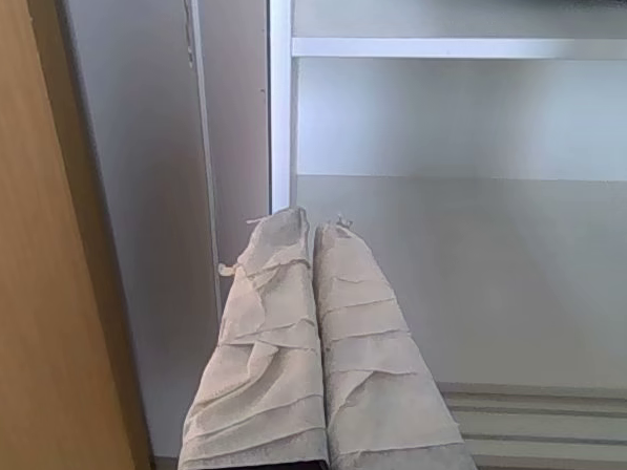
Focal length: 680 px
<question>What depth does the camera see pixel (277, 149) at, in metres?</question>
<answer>Roughly 0.492m</answer>
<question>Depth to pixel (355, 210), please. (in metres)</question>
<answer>Roughly 1.127m</answer>
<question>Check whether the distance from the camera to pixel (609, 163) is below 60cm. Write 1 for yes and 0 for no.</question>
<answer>0</answer>
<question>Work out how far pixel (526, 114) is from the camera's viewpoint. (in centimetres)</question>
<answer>Roughly 111.1cm</answer>
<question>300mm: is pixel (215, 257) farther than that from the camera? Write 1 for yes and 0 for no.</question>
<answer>1</answer>
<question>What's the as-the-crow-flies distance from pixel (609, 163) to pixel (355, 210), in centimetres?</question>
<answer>Roughly 42.7cm</answer>
